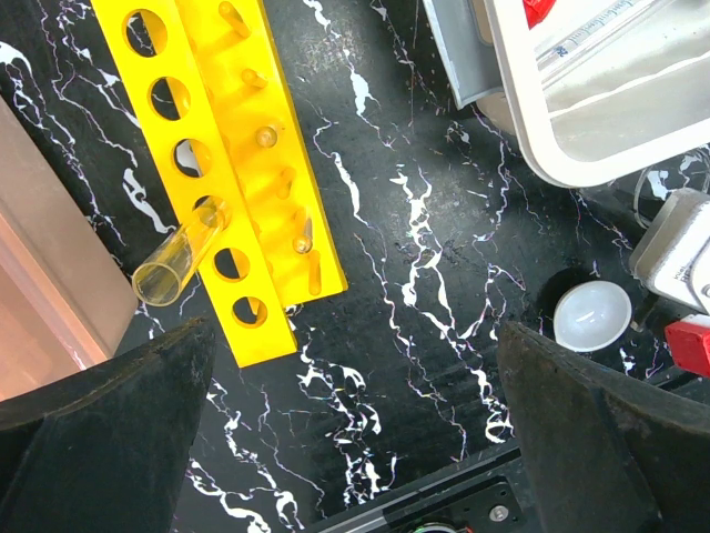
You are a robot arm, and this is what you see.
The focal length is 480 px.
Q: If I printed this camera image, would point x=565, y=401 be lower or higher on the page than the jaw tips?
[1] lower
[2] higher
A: 1
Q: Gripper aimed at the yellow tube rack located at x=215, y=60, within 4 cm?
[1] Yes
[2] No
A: 2
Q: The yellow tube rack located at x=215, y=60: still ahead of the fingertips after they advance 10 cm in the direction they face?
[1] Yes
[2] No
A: 1
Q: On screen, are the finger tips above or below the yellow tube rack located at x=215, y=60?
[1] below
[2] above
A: 1
